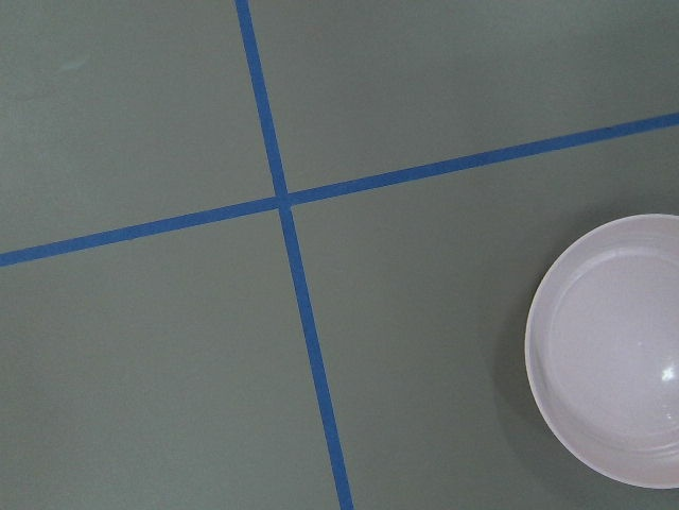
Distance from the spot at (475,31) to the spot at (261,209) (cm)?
22.5
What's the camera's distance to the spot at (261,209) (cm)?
38.9
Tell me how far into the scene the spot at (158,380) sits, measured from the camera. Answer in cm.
38.1
